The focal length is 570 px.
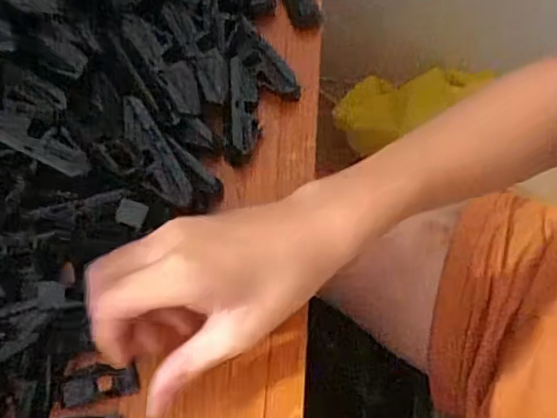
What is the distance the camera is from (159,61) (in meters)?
0.35

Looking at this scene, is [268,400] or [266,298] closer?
[266,298]

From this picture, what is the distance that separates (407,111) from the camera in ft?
3.12

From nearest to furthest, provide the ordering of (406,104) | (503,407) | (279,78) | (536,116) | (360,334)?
1. (536,116)
2. (279,78)
3. (503,407)
4. (360,334)
5. (406,104)

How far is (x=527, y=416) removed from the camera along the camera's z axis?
1.426 feet

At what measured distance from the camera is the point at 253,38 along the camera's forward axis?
14.88 inches

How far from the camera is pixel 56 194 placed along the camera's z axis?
31.9 centimetres

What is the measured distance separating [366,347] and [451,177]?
0.32 metres

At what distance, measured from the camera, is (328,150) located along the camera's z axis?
957 millimetres

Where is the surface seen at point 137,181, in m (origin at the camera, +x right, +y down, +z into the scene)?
(-0.079, -0.016, 0.322)

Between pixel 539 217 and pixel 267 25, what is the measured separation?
1.014 feet

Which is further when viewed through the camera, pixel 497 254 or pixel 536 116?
pixel 497 254

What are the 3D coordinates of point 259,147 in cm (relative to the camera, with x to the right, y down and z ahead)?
(-1.2, -3.9, 36.8)

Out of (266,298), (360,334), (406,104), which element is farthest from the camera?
(406,104)

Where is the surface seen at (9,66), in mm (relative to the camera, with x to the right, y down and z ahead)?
(-147, -78, 315)

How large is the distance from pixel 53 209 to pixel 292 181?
14.7 cm

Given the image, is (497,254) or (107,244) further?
(497,254)

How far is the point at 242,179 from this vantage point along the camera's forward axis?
0.37m

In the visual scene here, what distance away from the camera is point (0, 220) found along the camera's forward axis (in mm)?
314

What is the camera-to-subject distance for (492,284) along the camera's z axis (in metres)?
0.51

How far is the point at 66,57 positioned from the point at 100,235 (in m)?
0.10

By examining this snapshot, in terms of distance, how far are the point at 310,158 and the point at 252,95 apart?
0.181 feet

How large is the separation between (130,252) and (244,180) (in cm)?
11.9
